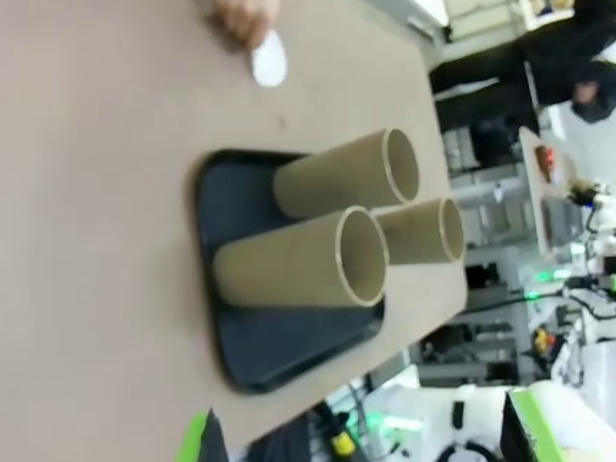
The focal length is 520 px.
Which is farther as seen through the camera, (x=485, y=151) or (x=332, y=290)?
(x=485, y=151)

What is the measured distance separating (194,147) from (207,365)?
22.0 cm

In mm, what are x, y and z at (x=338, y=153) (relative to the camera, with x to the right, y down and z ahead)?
(33, -83, 553)

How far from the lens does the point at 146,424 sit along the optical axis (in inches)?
16.54

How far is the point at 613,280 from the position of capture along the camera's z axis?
0.85 meters

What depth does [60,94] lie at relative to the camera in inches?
15.69

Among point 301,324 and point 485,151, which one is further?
point 485,151

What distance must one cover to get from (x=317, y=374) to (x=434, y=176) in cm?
57.6

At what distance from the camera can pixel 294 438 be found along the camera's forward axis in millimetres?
768

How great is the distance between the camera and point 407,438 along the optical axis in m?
0.96

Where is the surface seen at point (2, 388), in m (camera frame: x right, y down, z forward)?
(-0.224, 0.115, 0.323)

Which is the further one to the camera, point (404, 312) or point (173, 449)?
point (404, 312)

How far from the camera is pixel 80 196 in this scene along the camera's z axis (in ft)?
1.33

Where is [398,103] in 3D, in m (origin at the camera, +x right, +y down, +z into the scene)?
(0.171, -0.243, 0.958)

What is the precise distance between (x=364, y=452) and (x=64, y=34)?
2.604ft

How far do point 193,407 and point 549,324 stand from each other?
2451 millimetres

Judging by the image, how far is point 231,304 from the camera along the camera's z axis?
51.2 cm

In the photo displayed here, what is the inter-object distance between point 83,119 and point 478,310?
2.20 m

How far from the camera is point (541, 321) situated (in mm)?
2261

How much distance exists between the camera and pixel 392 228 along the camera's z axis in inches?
25.04

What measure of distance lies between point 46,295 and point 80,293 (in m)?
0.03

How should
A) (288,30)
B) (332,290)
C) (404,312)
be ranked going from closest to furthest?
(332,290)
(288,30)
(404,312)

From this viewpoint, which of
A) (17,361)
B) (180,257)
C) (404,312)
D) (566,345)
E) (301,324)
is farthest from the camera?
(566,345)
